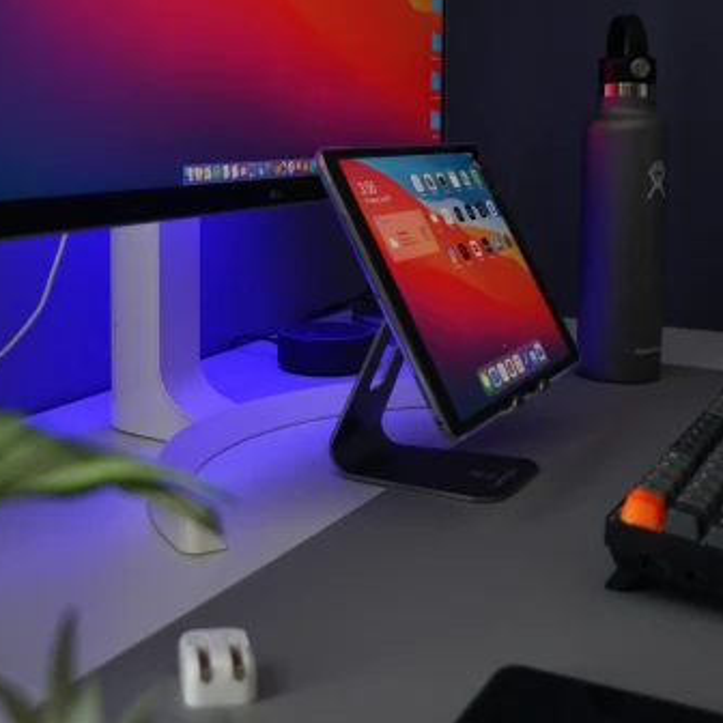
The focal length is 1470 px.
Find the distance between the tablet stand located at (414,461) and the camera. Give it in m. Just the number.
0.856
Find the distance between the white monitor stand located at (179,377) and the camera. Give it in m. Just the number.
0.952
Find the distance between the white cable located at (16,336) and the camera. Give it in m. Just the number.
1.002
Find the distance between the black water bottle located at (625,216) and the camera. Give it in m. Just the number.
1.086
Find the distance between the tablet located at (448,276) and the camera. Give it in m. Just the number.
0.871
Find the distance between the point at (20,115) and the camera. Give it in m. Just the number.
0.736
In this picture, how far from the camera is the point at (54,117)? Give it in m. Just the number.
0.758
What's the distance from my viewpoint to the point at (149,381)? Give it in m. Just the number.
0.932
